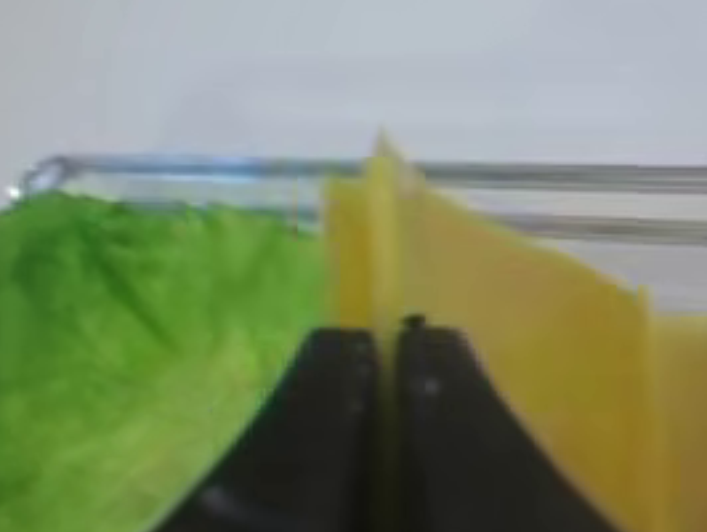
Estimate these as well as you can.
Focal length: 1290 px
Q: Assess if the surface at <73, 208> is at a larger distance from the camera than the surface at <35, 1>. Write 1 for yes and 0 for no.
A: 0
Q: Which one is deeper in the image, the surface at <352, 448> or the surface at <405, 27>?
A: the surface at <405, 27>
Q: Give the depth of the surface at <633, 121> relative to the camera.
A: ~32.0 centimetres
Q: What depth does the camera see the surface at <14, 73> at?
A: ~46.4 centimetres
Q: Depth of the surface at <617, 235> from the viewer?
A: ~25.5 centimetres
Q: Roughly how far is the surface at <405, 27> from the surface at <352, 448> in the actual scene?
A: ~29.2 centimetres
